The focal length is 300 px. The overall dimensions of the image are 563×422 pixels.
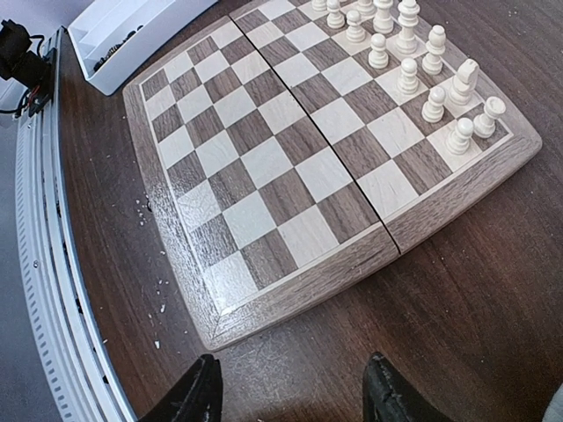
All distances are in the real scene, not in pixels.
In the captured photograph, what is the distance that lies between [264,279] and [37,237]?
329mm

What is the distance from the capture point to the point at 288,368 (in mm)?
190

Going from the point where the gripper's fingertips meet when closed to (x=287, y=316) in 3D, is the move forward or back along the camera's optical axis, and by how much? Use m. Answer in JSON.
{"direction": "forward", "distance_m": 0.084}

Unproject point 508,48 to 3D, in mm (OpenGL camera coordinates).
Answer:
(219, 158, -208)

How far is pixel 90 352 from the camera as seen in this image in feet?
0.77

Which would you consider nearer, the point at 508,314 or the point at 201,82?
the point at 508,314

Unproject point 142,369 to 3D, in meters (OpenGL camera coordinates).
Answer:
(-0.126, -0.142, -0.217)

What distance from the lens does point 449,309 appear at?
0.17 m

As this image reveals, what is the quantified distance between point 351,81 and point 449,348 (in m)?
0.20

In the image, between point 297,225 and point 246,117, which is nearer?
point 297,225

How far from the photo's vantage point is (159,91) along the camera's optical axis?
26.1cm

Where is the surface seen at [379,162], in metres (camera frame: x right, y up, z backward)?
(0.061, 0.030, -0.187)

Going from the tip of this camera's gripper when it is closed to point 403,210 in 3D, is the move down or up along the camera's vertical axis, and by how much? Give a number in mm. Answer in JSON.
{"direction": "up", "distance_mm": 53}

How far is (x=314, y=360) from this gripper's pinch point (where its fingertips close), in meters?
0.11

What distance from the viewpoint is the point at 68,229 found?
0.28 m

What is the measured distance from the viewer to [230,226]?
7.96 inches

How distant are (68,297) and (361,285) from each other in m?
0.30

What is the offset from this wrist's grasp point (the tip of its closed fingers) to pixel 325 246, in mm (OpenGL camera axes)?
(22, 31, -90)

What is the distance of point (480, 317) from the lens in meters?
0.17

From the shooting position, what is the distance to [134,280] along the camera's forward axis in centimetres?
24.2

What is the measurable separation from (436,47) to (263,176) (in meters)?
0.15

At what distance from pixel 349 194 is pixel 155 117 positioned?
19.1 centimetres

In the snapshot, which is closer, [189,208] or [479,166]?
[479,166]

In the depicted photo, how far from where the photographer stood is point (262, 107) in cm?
22.2

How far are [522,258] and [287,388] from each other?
193 millimetres
